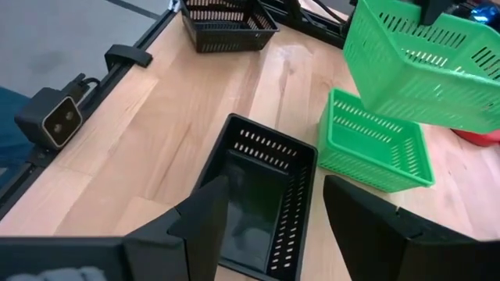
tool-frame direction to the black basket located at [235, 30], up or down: Up.
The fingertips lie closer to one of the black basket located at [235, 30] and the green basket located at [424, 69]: the green basket.
